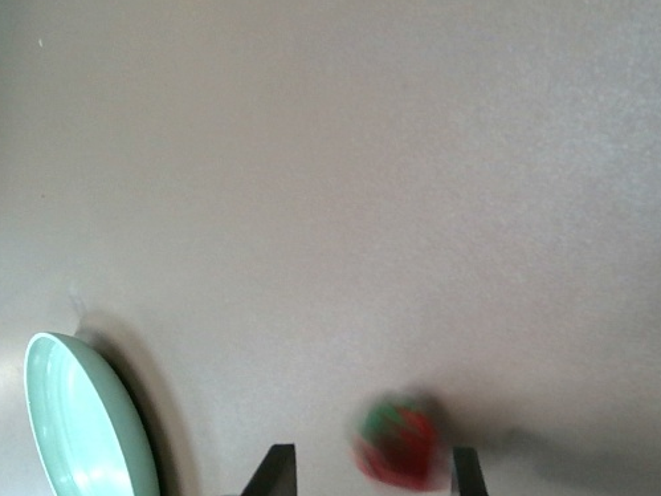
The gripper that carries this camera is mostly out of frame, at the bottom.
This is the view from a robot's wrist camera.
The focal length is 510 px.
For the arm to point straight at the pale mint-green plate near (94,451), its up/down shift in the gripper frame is 104 mm down.
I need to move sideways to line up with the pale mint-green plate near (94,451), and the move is 245 mm to the left.
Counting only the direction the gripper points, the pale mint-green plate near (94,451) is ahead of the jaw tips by 245 mm.
